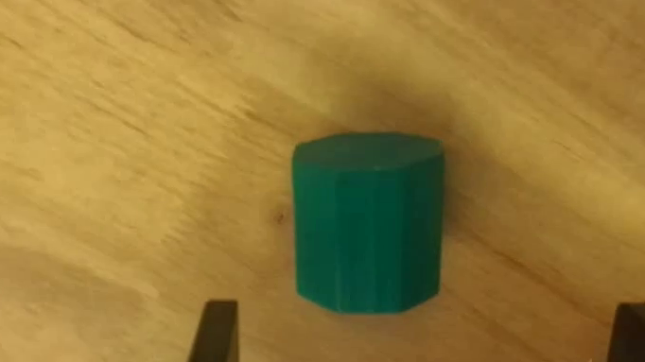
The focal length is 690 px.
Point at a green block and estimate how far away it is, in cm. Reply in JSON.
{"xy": [367, 173], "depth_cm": 16.0}
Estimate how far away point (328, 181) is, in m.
0.16
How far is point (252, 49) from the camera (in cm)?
19.0
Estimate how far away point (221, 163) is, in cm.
20.2
